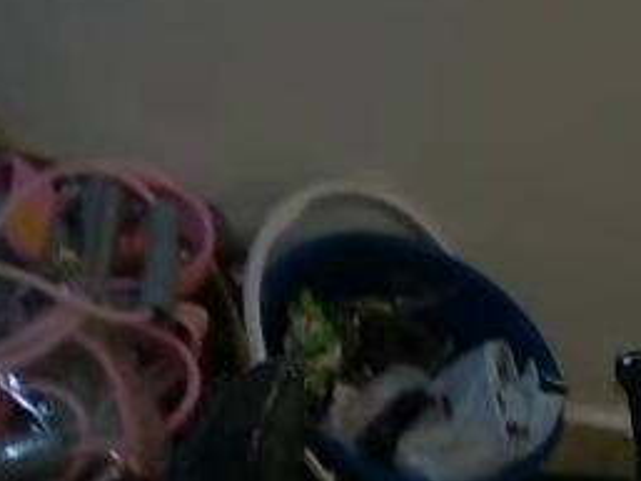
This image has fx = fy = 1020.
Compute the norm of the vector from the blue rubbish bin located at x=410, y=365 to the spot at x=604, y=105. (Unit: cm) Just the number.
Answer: 28.5
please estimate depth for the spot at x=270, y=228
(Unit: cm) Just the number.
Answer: 85.2
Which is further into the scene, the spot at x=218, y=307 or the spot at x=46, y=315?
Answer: spot at x=218, y=307
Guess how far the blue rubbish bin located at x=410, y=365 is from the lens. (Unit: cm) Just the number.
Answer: 89.9
